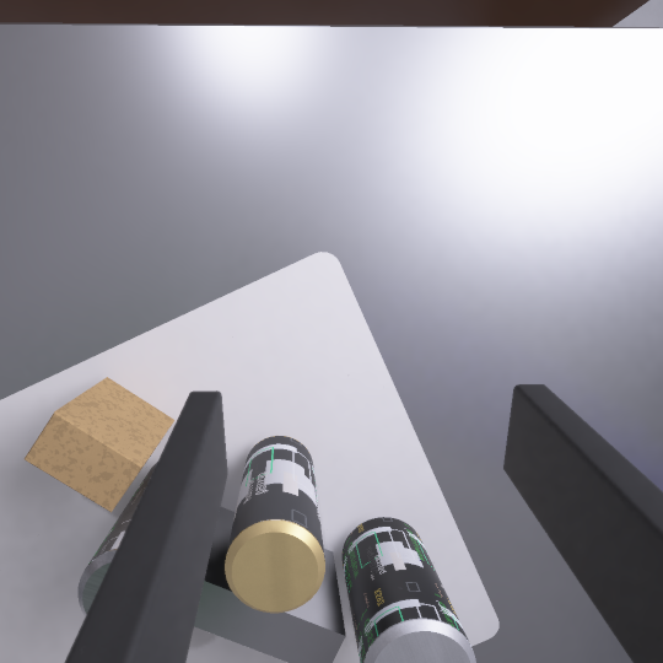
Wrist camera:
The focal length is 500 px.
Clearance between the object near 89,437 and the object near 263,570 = 2.4 inches
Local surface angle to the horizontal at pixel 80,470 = 0°
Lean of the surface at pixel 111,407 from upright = 0°
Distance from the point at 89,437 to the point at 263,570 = 5.0 inches
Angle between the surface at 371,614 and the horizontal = 90°
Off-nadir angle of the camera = 10°
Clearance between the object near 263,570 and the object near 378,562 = 2.0 inches
